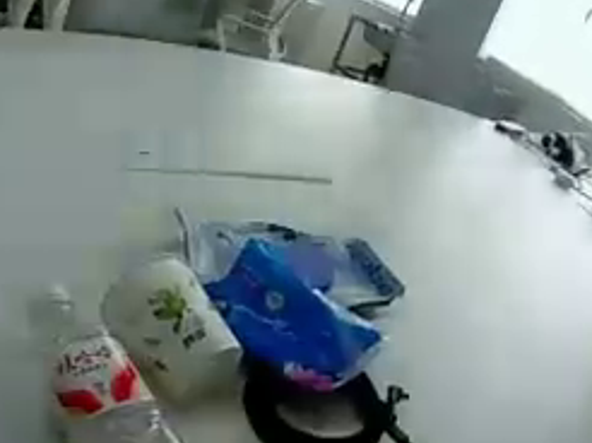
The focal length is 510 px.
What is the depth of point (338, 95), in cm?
112.0
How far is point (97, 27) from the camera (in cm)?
142.9
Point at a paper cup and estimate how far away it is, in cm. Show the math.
Location: (160, 309)
Edge pixels: (133, 272), (209, 392)
Span in pixels = √((209 - 133)² + (392 - 272)²) = 142 px
Physical span ≈ 9.2 cm
Distance from the camera = focal length · physical span / span in pixels = 510 · 9.2 / 142 = 33.0 cm
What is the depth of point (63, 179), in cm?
48.4
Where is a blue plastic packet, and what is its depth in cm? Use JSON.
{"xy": [287, 326], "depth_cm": 37.9}
